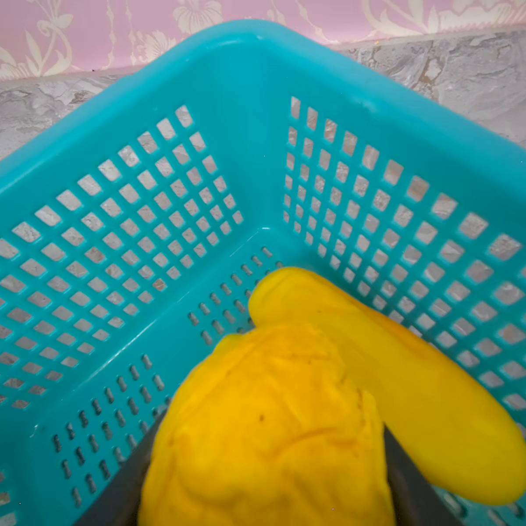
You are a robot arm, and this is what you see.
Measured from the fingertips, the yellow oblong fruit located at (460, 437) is 7.5 cm away.
